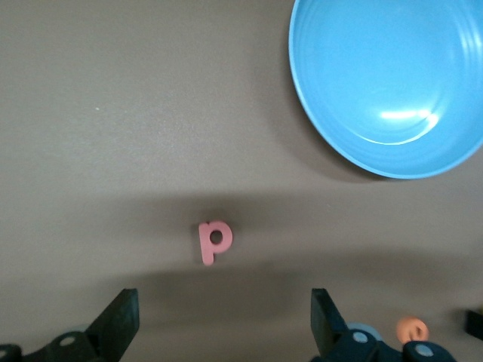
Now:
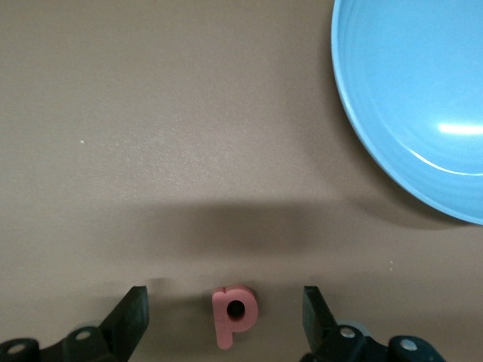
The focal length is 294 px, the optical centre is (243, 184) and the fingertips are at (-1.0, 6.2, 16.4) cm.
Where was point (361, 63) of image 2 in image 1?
[311, 58]
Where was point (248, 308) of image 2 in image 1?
[225, 236]
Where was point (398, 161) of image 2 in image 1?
[336, 133]
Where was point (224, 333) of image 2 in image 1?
[207, 253]
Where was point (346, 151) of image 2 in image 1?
[298, 124]
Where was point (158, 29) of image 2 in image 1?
[158, 22]
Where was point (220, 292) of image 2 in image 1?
[205, 223]
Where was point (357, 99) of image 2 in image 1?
[306, 85]
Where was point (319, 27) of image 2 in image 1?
[282, 28]
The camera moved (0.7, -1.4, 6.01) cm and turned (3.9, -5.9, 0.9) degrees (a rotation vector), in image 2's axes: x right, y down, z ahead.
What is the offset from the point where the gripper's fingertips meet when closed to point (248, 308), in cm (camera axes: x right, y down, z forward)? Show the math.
Same point in image 1: (225, 236)
Lens distortion: small
Corrected for the turn = (225, 236) rotated by (-3.9, 5.9, -0.9) degrees = (256, 257)
Shift in y = 257 − 308 = -51 px
Pixels from centre = 257 − 184 = 73 px
Depth = (focal length × move down − pixels from centre × move ahead) / shift = (294 × (-1.4) − 73 × 6.01) / (-51) = (-411.6 − 438.73) / (-51) = -850.33 / (-51) = 16.7 cm
Right of the camera = (x − centre x) × depth / focal length = (248 − 243) × 16.7 / 294 = 0.3 cm
Down from the camera = (y − centre y) × depth / focal length = (308 − 184) × 16.7 / 294 = 7.0 cm
From the fingertips = (right, down, depth) − fingertips = (0.3, 7.0, 16.7) − (-1.0, 6.2, 16.4) = (1.3, 0.8, 0.3) cm
If I closed now, would that point be between the fingertips? yes
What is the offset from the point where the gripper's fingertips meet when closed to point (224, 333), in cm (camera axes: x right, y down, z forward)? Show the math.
Same point in image 1: (207, 253)
Lens distortion: small
Corrected for the turn = (207, 253) rotated by (-3.9, 5.9, -0.9) degrees = (238, 274)
Shift in y = 274 − 333 = -59 px
Pixels from centre = 274 − 184 = 90 px
Depth = (focal length × move down − pixels from centre × move ahead) / shift = (294 × (-1.4) − 90 × 6.01) / (-59) = (-411.6 − 540.9) / (-59) = -952.5 / (-59) = 16.1 cm
Right of the camera = (x − centre x) × depth / focal length = (224 − 243) × 16.1 / 294 = -1.0 cm
Down from the camera = (y − centre y) × depth / focal length = (333 − 184) × 16.1 / 294 = 8.2 cm
From the fingertips = (right, down, depth) − fingertips = (-1.0, 8.2, 16.1) − (-1.0, 6.2, 16.4) = (0.0, 2.0, -0.3) cm
If I closed now, would that point be between the fingertips? no
